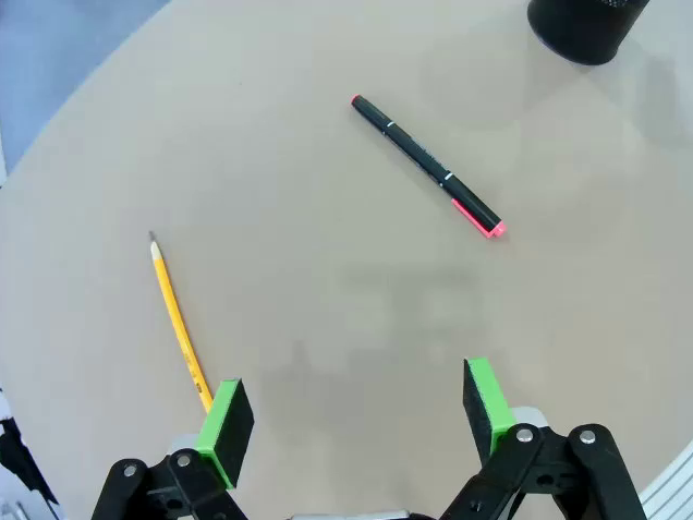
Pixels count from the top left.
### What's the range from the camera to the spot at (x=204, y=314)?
~26.8 cm.

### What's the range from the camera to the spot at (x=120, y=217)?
~29.1 cm.

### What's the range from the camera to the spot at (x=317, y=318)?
~25.4 cm.

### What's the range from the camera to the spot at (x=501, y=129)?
~24.8 cm.

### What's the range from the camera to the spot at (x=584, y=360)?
~22.1 cm.

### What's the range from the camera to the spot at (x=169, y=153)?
~28.9 cm.

